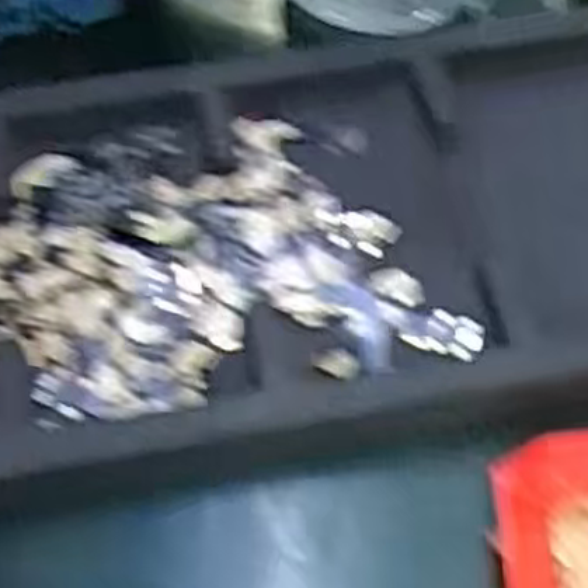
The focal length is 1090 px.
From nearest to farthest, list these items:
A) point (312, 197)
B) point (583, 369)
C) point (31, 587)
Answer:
point (31, 587), point (583, 369), point (312, 197)

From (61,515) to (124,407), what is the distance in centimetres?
5.6

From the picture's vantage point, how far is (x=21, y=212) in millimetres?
550

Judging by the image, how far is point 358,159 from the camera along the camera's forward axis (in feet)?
1.896

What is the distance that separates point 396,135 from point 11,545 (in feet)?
0.939

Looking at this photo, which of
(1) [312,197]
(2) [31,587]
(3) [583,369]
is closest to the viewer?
(2) [31,587]

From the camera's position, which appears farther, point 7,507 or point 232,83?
point 232,83

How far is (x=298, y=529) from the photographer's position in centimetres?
47.2

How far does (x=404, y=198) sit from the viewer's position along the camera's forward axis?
0.562 metres

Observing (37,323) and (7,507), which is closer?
(7,507)

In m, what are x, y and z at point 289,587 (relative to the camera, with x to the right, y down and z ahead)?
(-0.002, 0.126, 0.456)

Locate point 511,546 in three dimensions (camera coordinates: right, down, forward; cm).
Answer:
(9.3, 10.8, 45.5)

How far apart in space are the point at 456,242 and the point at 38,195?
21.2 cm

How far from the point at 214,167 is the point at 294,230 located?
0.210 feet

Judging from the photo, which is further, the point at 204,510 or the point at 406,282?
the point at 406,282

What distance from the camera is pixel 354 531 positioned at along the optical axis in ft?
1.556

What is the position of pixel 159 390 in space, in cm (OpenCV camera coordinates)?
(-6.2, 4.4, 49.5)

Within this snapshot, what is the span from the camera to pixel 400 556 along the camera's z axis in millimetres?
468

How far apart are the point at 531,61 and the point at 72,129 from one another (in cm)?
24.7

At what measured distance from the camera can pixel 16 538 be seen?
454mm

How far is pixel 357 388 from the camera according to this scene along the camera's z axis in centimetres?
48.4

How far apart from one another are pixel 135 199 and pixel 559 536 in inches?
10.32

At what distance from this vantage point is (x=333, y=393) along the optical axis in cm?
48.5
